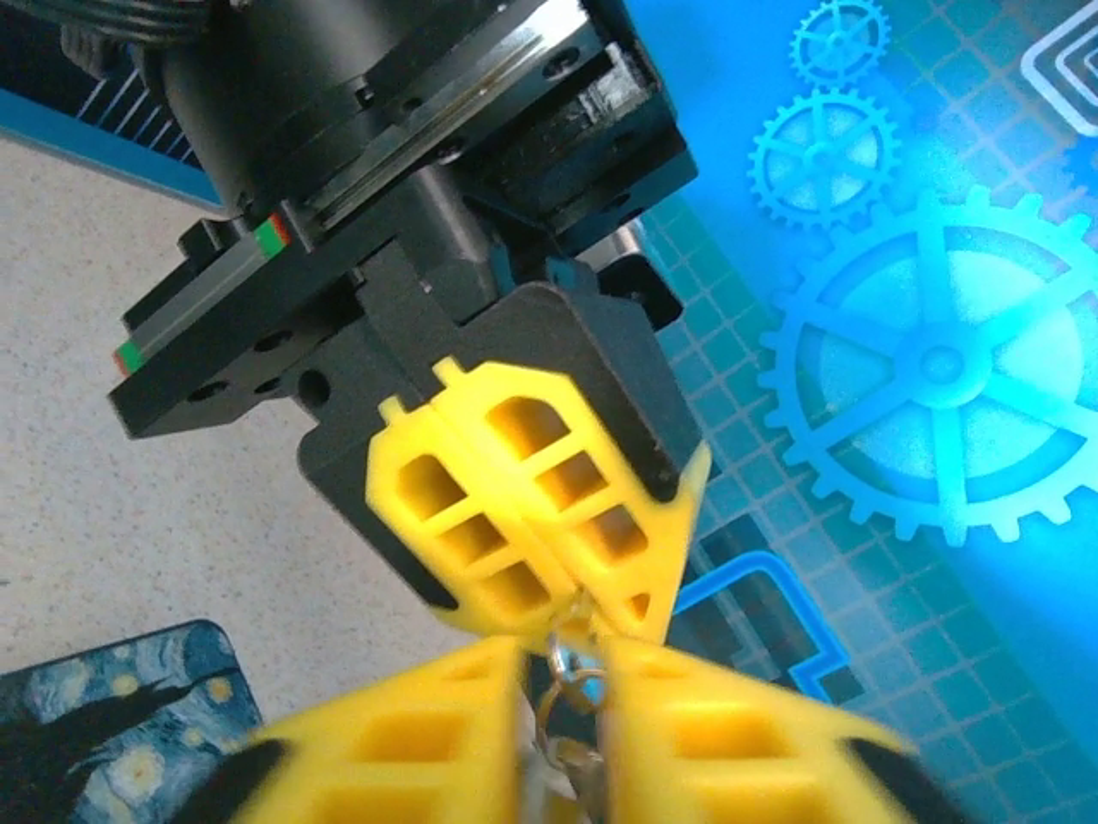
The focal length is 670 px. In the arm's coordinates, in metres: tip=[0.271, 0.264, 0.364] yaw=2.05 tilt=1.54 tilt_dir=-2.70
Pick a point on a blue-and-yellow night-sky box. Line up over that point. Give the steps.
Blue-and-yellow night-sky box: pixel (122, 720)
Going straight down, the gripper lands: below the image
Error right in the image: about 0.019 m
Error up in the image: about 0.137 m
Image right, in the arm's axes = (cos(yaw), sin(yaw)) = (cos(2.05), sin(2.05)) = (-0.461, 0.887)
Image up, in the arm's axes = (-sin(yaw), cos(yaw)) = (-0.887, -0.461)
Move = error right * image right + error up * image up = 0.019 * (-0.461, 0.887) + 0.137 * (-0.887, -0.461) = (-0.130, -0.046) m
Goal = tip + move = (0.271, 0.264) + (-0.130, -0.046) = (0.141, 0.218) m
Length of the move = sqrt((-0.130)^2 + (-0.046)^2) = 0.138 m
Already lined up (within 0.02 m)? 0.138 >= 0.02, so no
